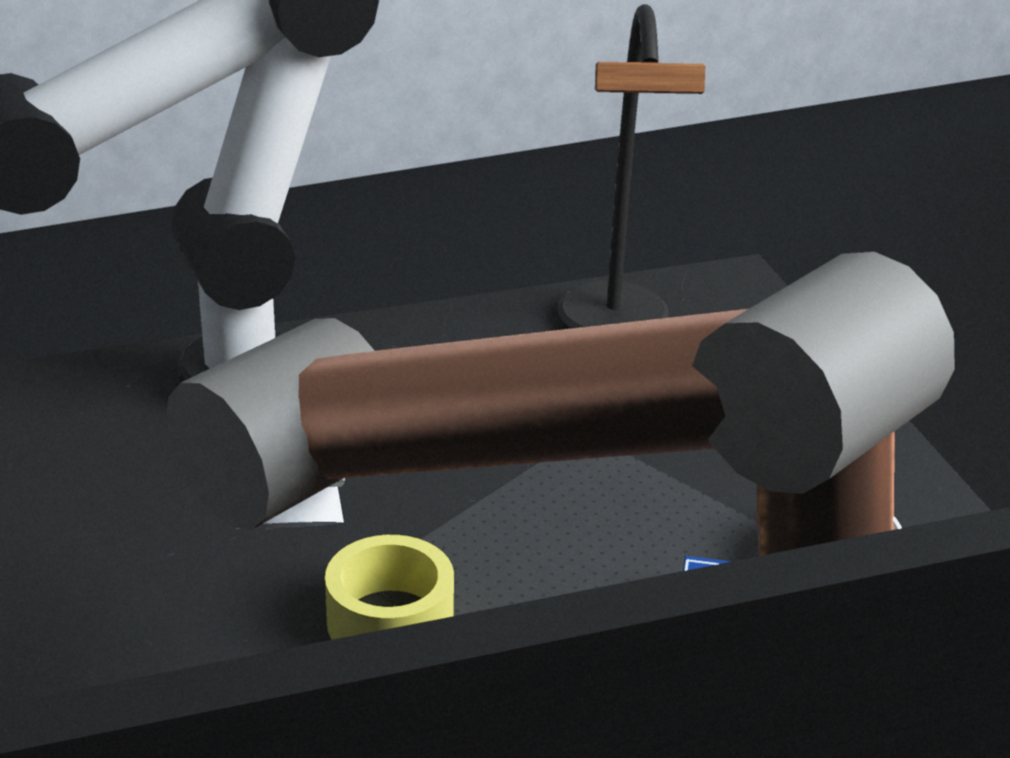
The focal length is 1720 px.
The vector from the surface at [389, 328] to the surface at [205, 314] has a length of 0.23 m.
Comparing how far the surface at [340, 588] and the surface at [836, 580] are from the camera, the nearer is the surface at [836, 580].
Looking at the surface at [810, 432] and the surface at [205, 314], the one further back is the surface at [205, 314].
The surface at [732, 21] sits 4.13 m from the camera.
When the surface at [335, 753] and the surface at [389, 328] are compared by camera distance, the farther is the surface at [389, 328].
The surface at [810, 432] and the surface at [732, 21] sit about 3.50 m from each other.
